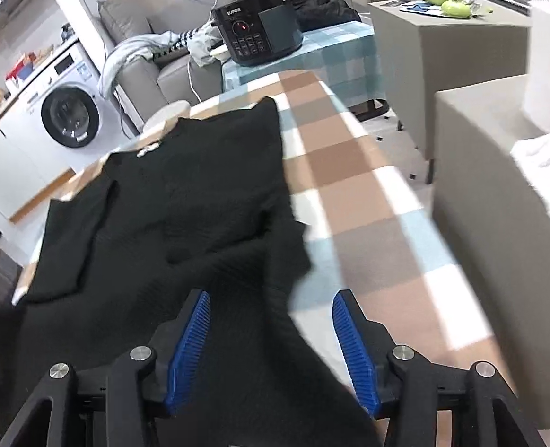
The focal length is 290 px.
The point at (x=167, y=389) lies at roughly 2.5in from the camera.
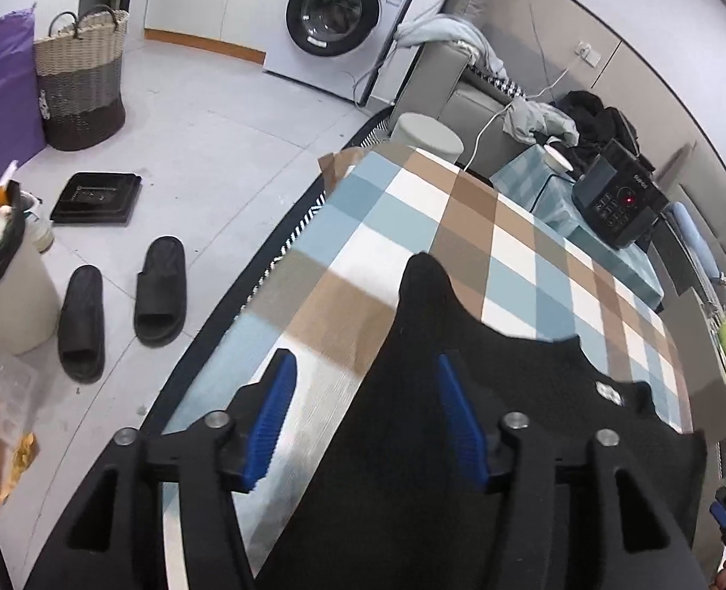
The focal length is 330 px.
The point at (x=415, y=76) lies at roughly 49.1in from the camera.
